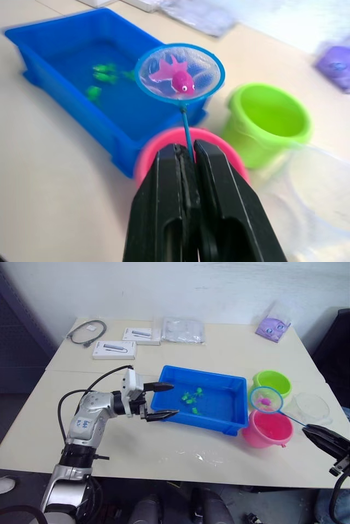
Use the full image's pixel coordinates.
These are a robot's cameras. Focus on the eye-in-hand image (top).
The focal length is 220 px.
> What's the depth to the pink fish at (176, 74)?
Approx. 17.4 cm
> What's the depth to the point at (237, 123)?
Approx. 26.9 cm
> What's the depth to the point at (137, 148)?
Approx. 23.1 cm
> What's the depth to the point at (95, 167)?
Approx. 26.9 cm
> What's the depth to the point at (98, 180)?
Approx. 26.0 cm
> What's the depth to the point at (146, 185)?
Approx. 6.6 cm
